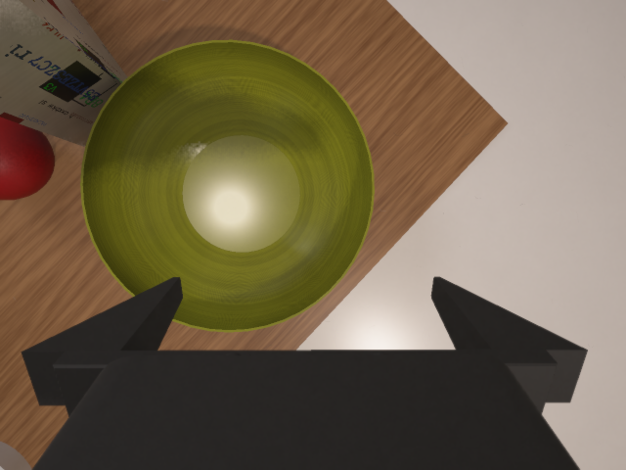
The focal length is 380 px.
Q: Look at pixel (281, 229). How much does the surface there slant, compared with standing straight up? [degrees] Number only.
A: 88
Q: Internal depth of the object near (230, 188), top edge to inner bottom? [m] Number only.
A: 0.052
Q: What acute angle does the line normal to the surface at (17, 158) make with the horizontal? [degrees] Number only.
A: 40
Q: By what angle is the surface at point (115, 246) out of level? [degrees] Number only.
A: 71
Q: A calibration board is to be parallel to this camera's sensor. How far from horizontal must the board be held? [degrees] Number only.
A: 4
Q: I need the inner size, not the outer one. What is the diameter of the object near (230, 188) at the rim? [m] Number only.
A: 0.174
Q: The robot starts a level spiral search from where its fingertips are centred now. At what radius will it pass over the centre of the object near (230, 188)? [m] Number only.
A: 0.062
